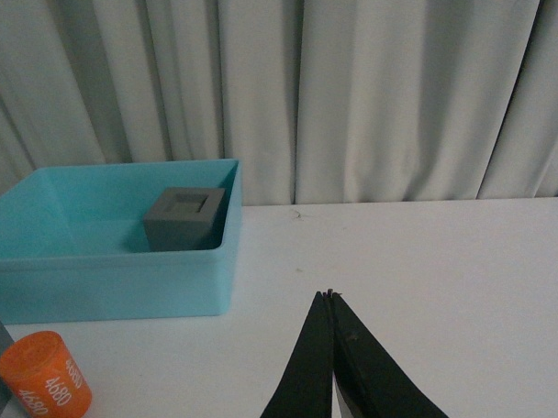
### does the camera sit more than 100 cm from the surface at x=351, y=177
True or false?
false

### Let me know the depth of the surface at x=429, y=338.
40.0 cm

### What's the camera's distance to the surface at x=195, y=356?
38.9 cm

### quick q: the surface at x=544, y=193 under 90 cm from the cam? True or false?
true

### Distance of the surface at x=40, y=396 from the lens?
29.5 cm

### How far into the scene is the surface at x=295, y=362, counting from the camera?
7.1 cm

